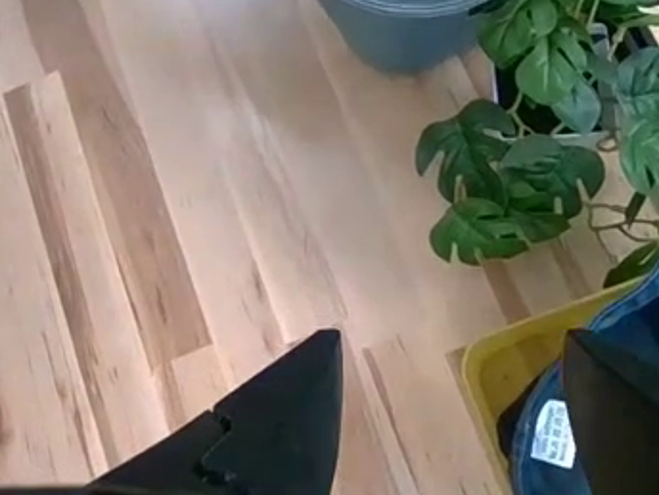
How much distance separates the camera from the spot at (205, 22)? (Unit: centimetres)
Roughly 46.4 cm from the viewpoint.
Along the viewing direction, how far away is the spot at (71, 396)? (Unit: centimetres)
Close to 42.5 cm.
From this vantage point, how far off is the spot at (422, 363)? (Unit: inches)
I'd say 15.2 in.
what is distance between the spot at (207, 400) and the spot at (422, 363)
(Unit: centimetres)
13.9 cm or so.
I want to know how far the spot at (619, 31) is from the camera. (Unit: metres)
0.293 m from the camera.
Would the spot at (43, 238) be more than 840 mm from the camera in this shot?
No
